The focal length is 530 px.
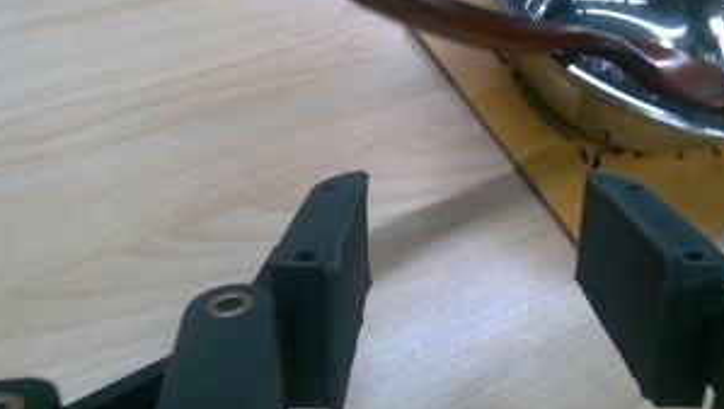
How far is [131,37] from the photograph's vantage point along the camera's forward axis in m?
0.196

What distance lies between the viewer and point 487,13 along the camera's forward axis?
0.347 ft

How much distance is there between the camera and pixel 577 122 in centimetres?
17.2

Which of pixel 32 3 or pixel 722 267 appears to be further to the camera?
pixel 32 3

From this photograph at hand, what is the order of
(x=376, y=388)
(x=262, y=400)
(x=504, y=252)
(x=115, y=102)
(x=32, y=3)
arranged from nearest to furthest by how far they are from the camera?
(x=262, y=400), (x=376, y=388), (x=504, y=252), (x=115, y=102), (x=32, y=3)

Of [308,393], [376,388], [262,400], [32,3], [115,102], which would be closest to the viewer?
[262,400]

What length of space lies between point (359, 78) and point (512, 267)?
8.7cm

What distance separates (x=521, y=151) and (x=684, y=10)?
9.8 centimetres

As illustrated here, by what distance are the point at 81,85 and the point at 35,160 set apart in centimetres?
3.1

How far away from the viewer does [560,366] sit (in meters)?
0.143

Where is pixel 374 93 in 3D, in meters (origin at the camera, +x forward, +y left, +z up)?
(0.189, -0.005, 0.040)

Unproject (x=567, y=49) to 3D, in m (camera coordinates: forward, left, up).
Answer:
(0.127, -0.052, 0.039)

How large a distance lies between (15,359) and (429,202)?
0.116 metres

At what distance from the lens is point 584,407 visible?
13.8 cm

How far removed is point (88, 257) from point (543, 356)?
129 millimetres

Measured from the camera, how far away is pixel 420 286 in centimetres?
15.3

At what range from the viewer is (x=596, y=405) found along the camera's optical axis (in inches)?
5.44

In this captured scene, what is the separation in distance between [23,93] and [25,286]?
0.069m

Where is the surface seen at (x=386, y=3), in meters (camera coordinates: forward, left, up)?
(0.086, -0.004, 0.033)

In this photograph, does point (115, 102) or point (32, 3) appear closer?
point (115, 102)

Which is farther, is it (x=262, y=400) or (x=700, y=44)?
(x=700, y=44)

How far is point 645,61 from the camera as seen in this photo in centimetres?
14.8

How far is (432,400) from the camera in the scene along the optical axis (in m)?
0.138
